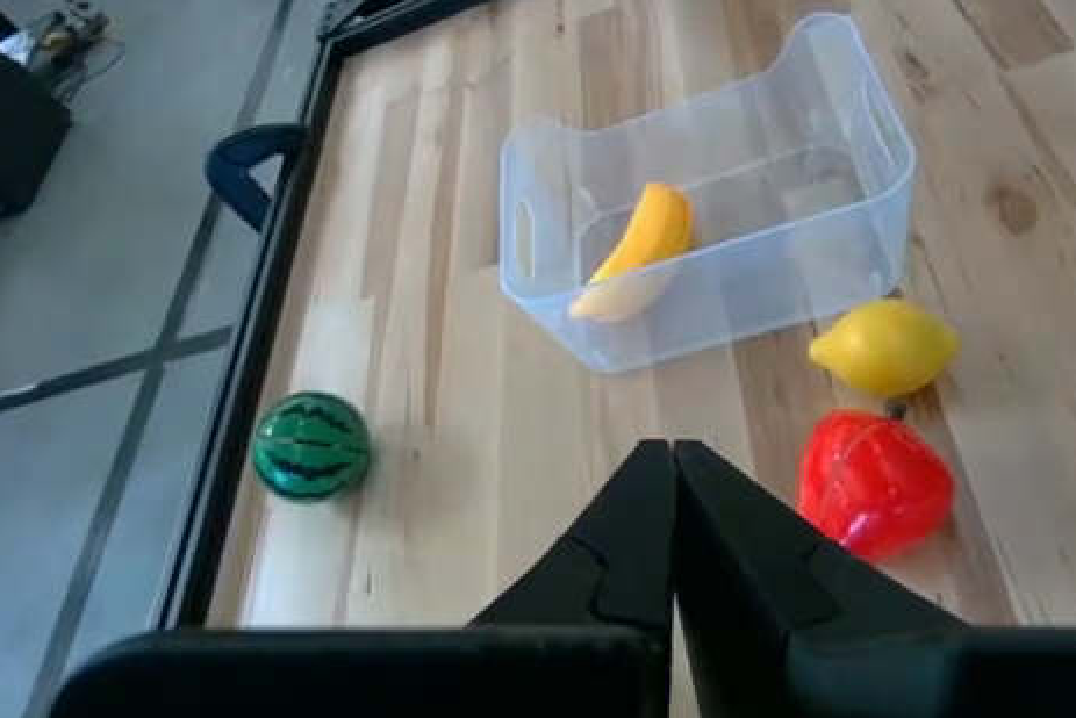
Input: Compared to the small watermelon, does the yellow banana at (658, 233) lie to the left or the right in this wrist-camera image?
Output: Right.
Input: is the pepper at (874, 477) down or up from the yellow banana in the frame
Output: Down.
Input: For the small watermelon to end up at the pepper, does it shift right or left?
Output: Right.
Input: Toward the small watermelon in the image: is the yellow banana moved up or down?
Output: Down.
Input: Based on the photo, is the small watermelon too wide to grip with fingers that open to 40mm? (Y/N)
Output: Y.
